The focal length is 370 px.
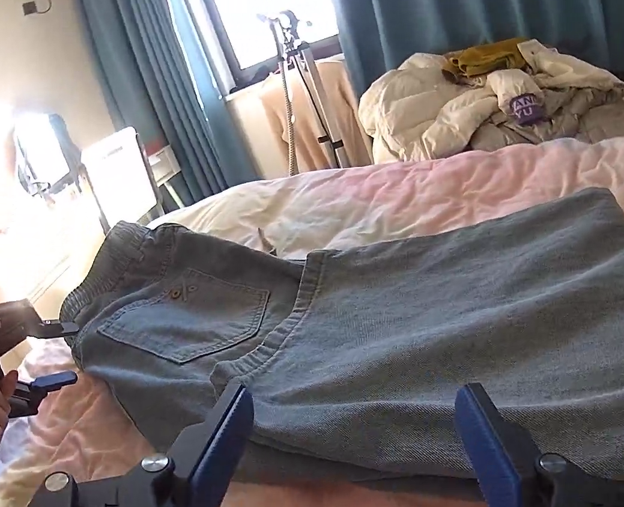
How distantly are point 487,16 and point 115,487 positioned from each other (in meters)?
1.59

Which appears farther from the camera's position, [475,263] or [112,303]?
[112,303]

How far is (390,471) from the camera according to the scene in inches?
7.04

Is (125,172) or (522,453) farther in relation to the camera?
(125,172)

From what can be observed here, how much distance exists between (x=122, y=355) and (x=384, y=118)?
964 millimetres

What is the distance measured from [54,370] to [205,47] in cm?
166.5

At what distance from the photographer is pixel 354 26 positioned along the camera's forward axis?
1.26 metres

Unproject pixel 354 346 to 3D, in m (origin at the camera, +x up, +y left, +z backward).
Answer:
(-0.070, -0.031, -0.268)

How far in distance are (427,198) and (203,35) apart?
165.4 cm

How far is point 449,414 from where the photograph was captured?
0.17 meters

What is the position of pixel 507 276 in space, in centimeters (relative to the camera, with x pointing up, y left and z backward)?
(-1.6, -15.1, -25.6)

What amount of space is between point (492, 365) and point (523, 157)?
398mm

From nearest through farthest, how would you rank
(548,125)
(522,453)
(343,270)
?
1. (522,453)
2. (343,270)
3. (548,125)

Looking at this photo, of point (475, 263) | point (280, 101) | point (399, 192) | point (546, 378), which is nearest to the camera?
point (546, 378)

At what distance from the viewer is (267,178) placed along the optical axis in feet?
6.15

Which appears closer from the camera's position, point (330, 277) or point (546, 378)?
point (546, 378)

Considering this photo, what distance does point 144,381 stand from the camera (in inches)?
11.14

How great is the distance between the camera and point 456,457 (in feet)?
0.52

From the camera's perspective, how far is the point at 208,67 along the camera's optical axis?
1603 millimetres

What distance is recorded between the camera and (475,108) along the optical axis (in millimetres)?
905

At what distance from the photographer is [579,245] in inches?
9.02

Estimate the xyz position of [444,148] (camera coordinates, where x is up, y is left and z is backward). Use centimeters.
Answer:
(29.5, -35.6, -93.4)

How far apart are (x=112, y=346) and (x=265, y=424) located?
0.23 metres
